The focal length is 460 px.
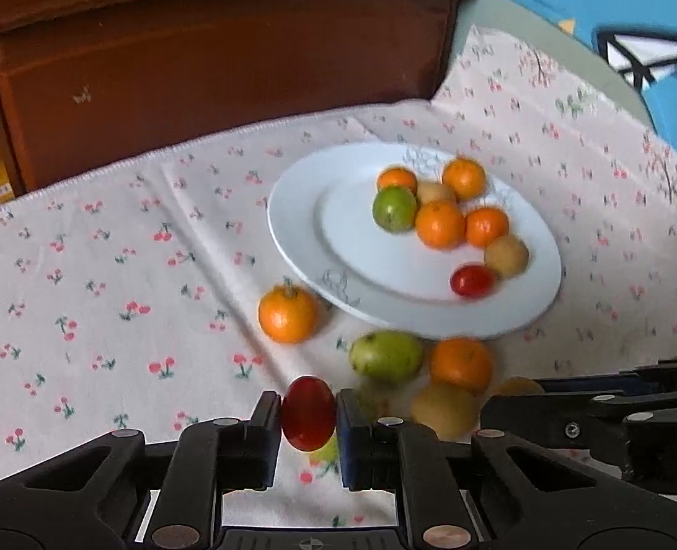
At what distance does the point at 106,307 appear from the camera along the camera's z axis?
24.2 cm

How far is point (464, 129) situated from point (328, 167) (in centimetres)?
19.1

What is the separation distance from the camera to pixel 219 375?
0.220 m

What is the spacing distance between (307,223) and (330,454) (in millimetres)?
155

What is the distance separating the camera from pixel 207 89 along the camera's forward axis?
1.148ft

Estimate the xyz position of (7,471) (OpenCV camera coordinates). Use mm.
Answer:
(-153, 91, 160)

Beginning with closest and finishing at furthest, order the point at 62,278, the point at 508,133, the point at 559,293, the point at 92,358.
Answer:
1. the point at 92,358
2. the point at 62,278
3. the point at 559,293
4. the point at 508,133

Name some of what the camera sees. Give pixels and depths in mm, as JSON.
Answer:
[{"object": "green fruit", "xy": [387, 355], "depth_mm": 218}, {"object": "round white ceramic plate", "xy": [306, 234], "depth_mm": 289}, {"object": "small glossy red cherry tomato", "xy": [309, 414], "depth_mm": 138}, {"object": "cherry-printed pale cloth", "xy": [64, 296], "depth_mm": 243}, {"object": "loose mandarin", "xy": [289, 313], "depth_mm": 229}]

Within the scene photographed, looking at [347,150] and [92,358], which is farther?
[347,150]

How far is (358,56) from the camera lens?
41.0 centimetres

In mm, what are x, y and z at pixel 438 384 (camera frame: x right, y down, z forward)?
(47, 51, 209)

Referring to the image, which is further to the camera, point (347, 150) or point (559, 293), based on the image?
point (347, 150)

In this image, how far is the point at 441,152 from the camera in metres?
0.416

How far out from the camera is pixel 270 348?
238 millimetres

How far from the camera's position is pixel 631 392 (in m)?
0.147

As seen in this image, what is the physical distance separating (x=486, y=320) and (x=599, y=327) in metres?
0.093

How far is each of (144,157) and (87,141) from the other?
50mm

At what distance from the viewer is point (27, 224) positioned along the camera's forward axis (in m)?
0.282
